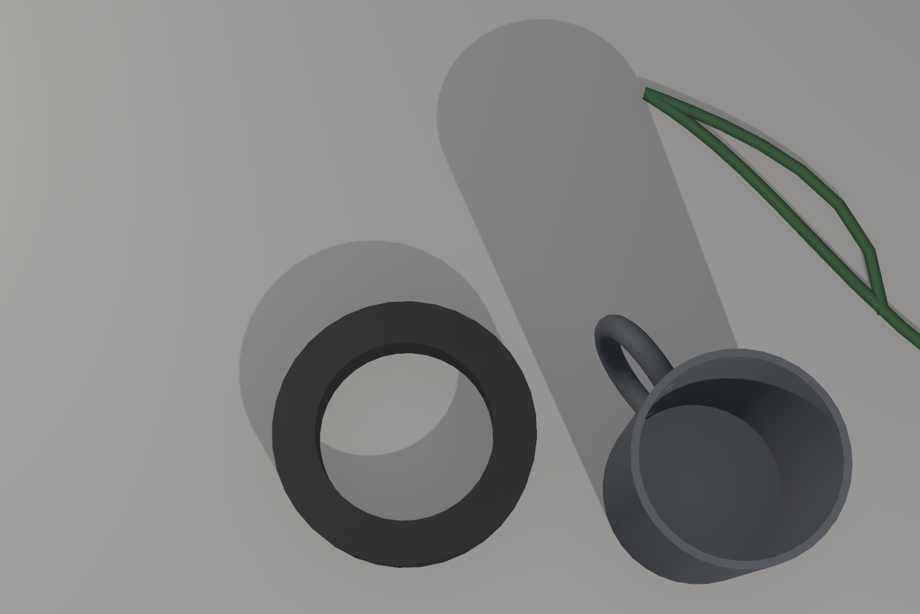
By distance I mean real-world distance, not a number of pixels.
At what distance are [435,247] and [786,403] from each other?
17.8cm

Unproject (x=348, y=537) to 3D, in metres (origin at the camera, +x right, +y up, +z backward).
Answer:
(-0.047, -0.096, -0.635)

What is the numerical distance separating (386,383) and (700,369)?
0.158 meters

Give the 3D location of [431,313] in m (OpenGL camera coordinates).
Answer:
(-0.012, -0.003, -0.657)

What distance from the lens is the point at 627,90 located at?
70.4cm

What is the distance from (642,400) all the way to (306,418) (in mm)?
142

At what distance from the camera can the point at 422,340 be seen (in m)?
0.654

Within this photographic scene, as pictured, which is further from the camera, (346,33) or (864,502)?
(346,33)

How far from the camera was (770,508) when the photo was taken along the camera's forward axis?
0.657 meters

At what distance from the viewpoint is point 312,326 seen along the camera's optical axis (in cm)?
68.0

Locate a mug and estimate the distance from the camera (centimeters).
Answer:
(719, 459), 66.2 centimeters

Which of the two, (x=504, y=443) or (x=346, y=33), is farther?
(x=346, y=33)

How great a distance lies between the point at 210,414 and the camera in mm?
671

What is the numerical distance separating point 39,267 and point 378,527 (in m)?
0.197

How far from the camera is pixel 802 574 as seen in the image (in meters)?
0.655

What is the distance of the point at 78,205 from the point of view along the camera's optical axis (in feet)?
2.273

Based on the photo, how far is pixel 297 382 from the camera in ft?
2.133

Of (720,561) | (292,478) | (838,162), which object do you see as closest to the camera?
(720,561)
